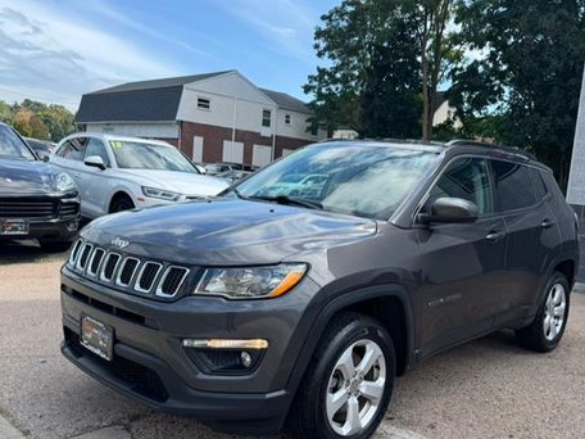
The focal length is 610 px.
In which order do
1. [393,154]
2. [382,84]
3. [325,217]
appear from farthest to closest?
[382,84]
[393,154]
[325,217]

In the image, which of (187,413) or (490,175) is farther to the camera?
(490,175)

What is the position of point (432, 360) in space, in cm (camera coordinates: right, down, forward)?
(113, 113, 478)

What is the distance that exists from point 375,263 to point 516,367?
2.37 meters

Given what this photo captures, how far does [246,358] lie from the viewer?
2.68m

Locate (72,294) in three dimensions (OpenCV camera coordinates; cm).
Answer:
(-120, 41, 333)

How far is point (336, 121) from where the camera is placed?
38140 millimetres

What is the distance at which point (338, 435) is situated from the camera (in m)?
3.01

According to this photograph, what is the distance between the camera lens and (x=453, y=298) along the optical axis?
3710mm

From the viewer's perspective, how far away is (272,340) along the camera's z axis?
2682mm

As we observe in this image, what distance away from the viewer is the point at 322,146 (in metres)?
4.57

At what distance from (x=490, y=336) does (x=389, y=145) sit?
2494 mm

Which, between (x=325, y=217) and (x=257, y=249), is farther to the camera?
(x=325, y=217)

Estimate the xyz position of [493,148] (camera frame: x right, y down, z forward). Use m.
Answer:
(1.54, -0.54, 4.63)

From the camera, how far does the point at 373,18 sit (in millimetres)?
32627

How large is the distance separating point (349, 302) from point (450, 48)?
31523mm

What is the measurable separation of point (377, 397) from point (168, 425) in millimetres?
1179

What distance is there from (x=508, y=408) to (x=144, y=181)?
234 inches

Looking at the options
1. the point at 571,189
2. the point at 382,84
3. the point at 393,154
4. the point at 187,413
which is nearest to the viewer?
the point at 187,413

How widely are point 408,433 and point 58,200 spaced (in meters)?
5.36

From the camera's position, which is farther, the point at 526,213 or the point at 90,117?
the point at 90,117

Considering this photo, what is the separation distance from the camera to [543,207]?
16.6 ft

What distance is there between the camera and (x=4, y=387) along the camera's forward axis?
374 centimetres
